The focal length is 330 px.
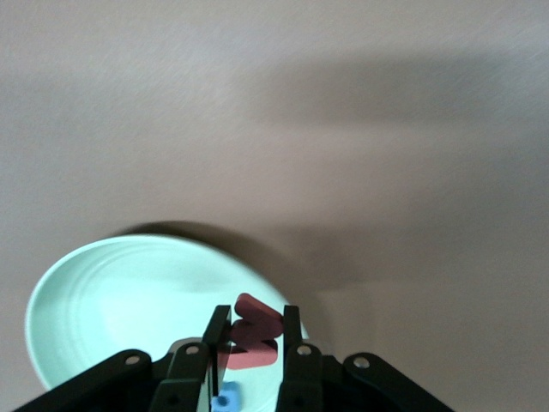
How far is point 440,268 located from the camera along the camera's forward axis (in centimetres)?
21.0

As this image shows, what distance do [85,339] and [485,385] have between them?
29.7 cm

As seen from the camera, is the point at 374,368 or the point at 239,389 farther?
the point at 239,389

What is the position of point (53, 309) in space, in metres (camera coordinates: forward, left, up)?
(0.230, 0.156, -0.070)

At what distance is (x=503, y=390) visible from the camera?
0.783 feet

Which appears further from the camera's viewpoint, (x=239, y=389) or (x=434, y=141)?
(x=239, y=389)

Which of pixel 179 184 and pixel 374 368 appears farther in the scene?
pixel 179 184

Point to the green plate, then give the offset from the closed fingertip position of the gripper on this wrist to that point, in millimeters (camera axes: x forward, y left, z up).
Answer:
(103,300), offset (74, 115, -3)

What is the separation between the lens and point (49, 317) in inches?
9.13

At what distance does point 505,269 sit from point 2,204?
1.093ft

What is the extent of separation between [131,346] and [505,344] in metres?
0.268

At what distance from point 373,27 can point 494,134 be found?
8.8 cm

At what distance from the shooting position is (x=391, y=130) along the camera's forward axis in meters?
0.184

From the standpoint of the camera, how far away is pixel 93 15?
17.8cm

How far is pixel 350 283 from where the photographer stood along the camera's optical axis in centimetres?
22.0

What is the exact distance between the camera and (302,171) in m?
0.197

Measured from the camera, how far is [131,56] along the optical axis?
0.184 meters

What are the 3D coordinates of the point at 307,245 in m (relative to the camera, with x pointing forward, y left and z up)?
(0.213, -0.019, -0.023)
